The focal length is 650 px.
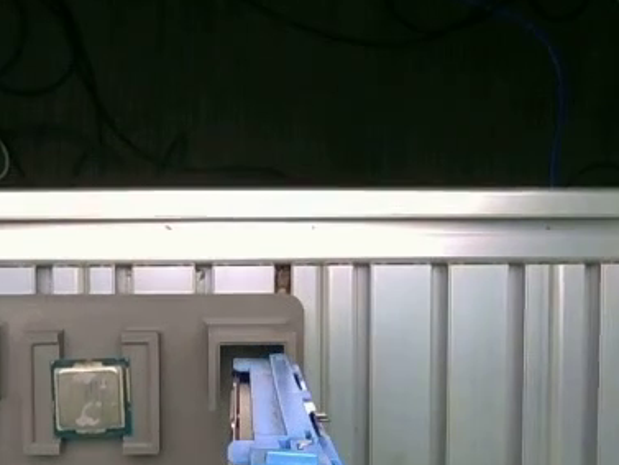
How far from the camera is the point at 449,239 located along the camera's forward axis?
341 mm

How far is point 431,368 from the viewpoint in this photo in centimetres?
33.9

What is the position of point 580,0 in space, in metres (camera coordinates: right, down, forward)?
(0.488, -0.420, 1.260)

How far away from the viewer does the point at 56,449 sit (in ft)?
0.952

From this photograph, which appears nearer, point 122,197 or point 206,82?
point 122,197

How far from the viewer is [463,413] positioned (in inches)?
13.45

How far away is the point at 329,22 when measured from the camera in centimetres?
119.3

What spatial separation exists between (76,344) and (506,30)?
113.1 cm

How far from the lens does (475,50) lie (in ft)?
4.045

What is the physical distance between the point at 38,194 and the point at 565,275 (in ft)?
0.890

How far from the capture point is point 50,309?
0.990ft

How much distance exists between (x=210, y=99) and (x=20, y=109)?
1.112 feet

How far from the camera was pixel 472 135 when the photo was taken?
123.2 cm

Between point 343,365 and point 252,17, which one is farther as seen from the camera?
point 252,17

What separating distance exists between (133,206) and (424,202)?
0.480ft

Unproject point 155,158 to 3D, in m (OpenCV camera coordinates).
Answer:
(-0.276, -0.132, 1.143)

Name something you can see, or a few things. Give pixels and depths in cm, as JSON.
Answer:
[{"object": "pale grey plastic tray", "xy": [38, 324], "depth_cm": 29.9}, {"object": "disk", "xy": [275, 413], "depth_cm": 18.3}, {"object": "square silver processor chip", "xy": [89, 398], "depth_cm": 29.2}, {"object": "ribbed aluminium table", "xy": [529, 406], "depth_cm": 34.7}]

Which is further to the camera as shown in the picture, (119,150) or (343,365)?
(119,150)
